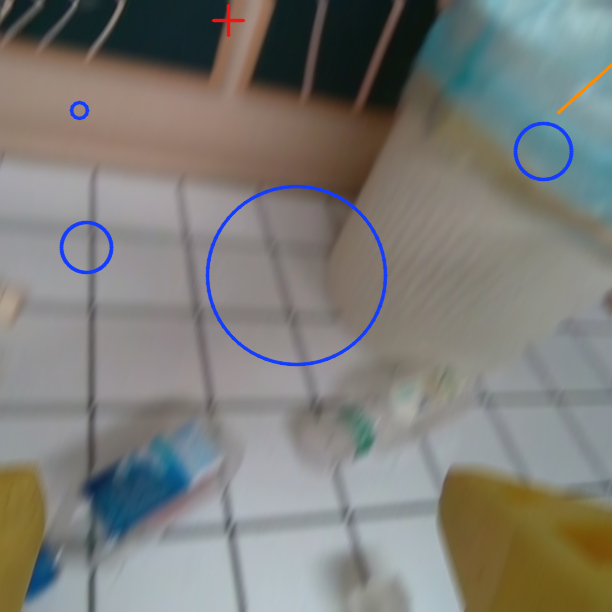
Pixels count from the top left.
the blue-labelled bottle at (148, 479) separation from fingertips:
24.6 cm
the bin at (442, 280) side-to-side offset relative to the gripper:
16.9 cm right
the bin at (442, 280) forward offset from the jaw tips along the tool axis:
31.7 cm
